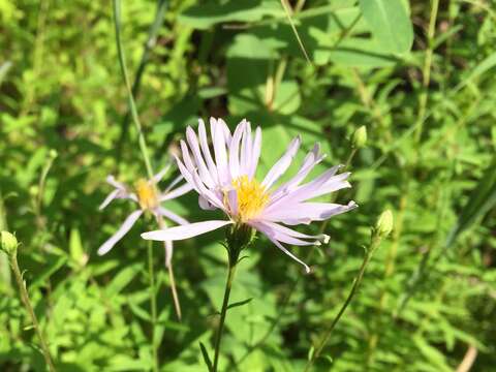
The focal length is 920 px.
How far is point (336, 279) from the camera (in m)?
0.279
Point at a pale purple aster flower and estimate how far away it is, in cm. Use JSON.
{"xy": [249, 192], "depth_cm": 17.3}
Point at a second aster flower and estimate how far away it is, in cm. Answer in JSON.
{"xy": [145, 205], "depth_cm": 20.8}
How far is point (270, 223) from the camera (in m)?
0.165
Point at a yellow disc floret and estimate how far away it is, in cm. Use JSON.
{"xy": [249, 197], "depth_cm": 17.0}
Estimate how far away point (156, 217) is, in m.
0.207
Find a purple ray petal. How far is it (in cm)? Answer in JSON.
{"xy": [306, 212], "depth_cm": 16.2}
